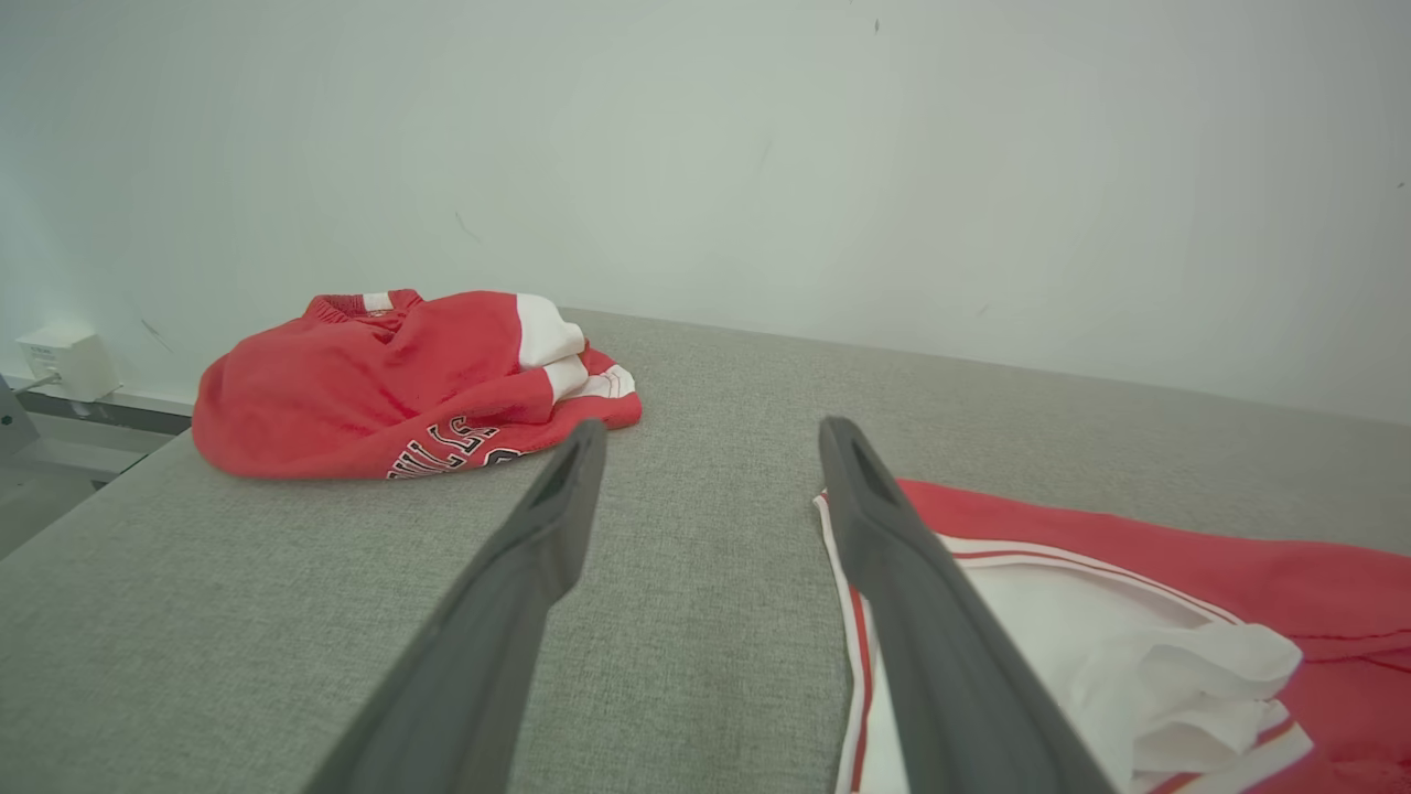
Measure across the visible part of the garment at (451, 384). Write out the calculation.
Actual size: about 23.7 cm
Edges: (201, 384), (634, 384)
Size in the image = 634 - 201 = 433 px
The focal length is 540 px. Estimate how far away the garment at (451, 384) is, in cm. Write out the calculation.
Distance = focal length * actual size / size in the image = 540 * 23.7 / 433 = 29.6 cm
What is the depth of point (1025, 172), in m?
0.519
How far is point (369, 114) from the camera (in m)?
0.526
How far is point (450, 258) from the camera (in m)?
0.594
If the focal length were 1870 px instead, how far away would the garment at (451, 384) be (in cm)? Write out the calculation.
Distance = focal length * actual size / size in the image = 1870 * 23.7 / 433 = 102.4 cm
